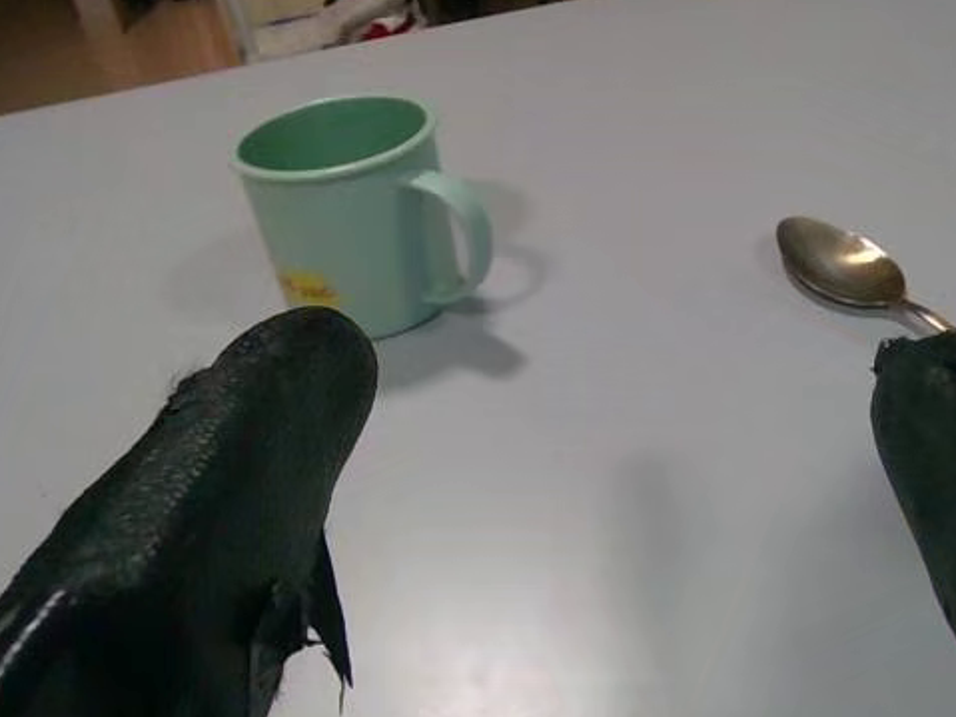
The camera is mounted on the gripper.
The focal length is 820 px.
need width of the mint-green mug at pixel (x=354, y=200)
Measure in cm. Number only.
7.7
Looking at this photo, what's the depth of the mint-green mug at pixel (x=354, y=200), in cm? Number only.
28.7
